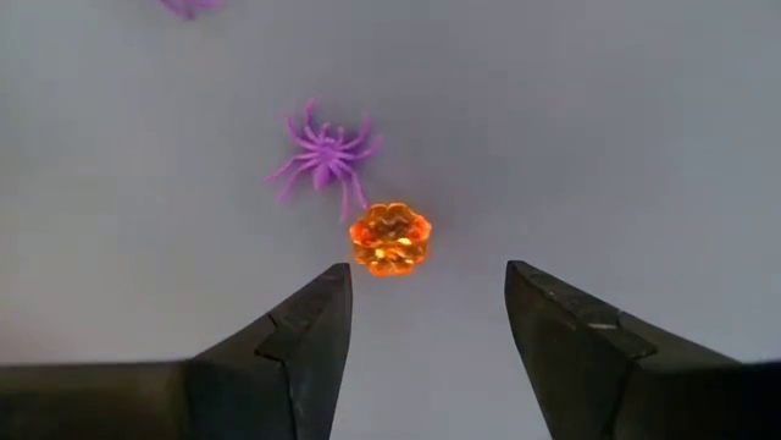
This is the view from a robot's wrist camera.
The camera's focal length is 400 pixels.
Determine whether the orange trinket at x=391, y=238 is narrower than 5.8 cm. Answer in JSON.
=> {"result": true}
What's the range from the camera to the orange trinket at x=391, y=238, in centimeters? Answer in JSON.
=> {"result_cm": 11.7}
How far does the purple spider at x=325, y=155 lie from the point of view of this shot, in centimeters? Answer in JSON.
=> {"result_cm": 11.3}
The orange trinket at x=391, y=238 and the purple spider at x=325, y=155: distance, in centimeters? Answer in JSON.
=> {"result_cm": 3.1}
